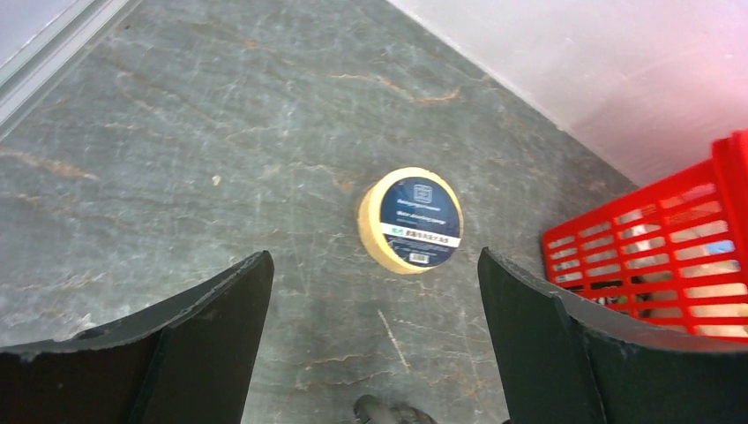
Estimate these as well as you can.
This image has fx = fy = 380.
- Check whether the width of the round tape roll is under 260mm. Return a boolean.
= True
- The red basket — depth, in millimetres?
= 367
